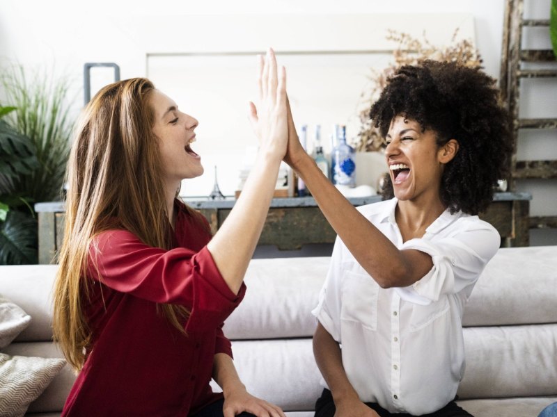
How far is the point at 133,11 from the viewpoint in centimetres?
342

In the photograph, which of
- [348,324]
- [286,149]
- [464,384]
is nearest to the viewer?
[286,149]

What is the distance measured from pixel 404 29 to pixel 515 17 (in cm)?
66

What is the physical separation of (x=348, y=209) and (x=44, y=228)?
2172 millimetres

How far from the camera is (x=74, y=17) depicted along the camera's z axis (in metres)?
3.39

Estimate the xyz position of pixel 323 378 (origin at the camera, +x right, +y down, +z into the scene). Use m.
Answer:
(0.12, 0.44, 1.48)

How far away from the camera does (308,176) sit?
1172 mm

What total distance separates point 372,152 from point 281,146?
7.81 feet

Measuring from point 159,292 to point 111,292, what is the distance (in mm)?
210

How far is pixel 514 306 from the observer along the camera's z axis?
73.2 inches

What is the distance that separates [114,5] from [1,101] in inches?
34.8

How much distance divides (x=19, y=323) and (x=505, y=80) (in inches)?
119

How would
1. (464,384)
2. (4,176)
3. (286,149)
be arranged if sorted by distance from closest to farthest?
(286,149), (464,384), (4,176)

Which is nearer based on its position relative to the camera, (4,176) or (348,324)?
(348,324)

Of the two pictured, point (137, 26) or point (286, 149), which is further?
point (137, 26)

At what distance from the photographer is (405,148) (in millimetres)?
1406

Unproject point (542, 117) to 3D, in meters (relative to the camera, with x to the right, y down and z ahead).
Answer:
(1.63, -0.56, 3.56)

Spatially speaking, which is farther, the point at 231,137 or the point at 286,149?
the point at 231,137

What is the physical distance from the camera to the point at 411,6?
3500 mm

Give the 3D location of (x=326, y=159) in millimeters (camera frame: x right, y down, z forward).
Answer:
(273, -277, 3242)

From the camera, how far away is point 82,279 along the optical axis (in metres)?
1.14

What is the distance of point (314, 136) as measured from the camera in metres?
3.36

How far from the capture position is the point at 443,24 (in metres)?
3.46
